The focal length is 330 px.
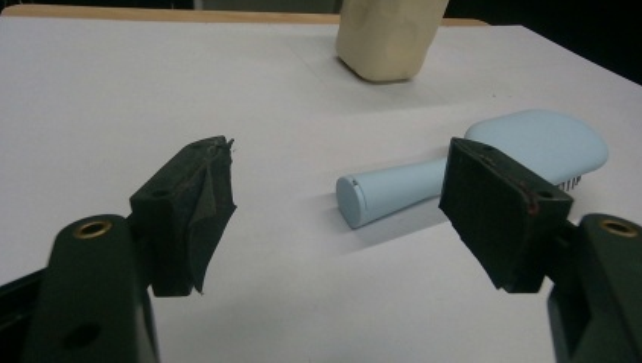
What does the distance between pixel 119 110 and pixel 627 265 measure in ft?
0.934

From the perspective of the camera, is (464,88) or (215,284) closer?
(215,284)

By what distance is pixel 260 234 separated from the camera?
0.187 m

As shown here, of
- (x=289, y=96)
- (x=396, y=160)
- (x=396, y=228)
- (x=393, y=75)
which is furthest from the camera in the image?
(x=393, y=75)

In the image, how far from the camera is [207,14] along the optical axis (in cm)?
45.4

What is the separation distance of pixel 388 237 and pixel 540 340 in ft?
0.306

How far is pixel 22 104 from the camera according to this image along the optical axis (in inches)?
9.08

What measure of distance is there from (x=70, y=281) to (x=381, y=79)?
333mm

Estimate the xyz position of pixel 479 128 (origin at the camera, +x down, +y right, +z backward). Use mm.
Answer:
(-40, 121, -250)

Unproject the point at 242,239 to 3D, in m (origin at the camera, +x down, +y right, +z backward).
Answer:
(0.032, -0.043, -0.183)

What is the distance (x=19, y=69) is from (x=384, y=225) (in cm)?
30.6

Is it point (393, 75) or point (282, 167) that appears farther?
point (393, 75)

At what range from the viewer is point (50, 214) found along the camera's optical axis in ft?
0.565

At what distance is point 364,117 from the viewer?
0.298 metres

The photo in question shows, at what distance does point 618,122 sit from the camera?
0.397 meters

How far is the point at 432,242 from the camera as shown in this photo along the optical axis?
0.678 feet

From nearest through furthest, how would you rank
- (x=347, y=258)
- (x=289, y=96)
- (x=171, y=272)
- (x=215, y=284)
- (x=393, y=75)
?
1. (x=171, y=272)
2. (x=215, y=284)
3. (x=347, y=258)
4. (x=289, y=96)
5. (x=393, y=75)

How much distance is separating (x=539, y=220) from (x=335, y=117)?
22.9 centimetres

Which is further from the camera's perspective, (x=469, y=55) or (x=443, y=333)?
(x=469, y=55)

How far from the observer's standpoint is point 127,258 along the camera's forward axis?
6.2 centimetres

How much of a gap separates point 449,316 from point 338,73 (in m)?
0.266

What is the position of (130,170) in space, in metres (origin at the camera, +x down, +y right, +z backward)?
(-0.007, -0.118, -0.203)

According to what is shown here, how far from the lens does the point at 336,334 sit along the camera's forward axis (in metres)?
0.154
